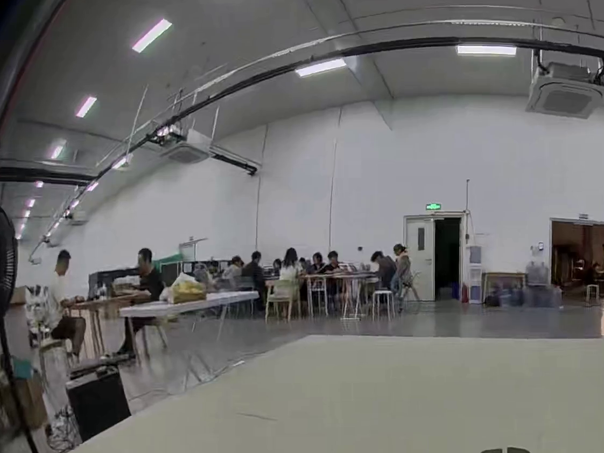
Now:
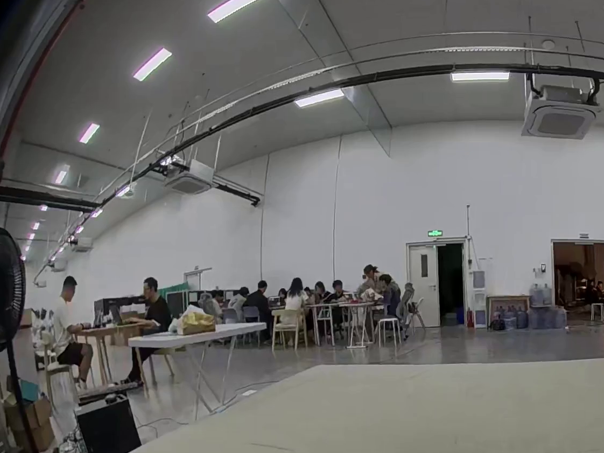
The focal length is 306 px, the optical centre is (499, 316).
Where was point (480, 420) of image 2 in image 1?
[471, 396]
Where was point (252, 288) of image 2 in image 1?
[247, 259]
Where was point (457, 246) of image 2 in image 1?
[455, 221]
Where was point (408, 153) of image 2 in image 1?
[409, 125]
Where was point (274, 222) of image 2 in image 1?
[271, 192]
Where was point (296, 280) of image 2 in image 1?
[290, 251]
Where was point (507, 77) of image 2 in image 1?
[514, 52]
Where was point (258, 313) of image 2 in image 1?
[252, 284]
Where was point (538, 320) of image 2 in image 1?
[533, 298]
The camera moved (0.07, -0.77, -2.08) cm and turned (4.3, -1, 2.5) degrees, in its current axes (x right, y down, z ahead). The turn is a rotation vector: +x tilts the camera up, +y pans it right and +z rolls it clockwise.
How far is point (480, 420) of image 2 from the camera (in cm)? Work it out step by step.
In image 1: (471, 396)
Lens distortion: small
Corrected for the turn = (471, 396) rotated by (-4.3, 1, -2.5) degrees = (480, 422)
Parallax in y = 422 - 420 = 2 px, too small to triangulate
Depth ≈ 80.7 cm
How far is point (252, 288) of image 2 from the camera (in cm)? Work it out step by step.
In image 1: (247, 259)
Lens distortion: too large to triangulate
Depth ≈ 681.3 cm
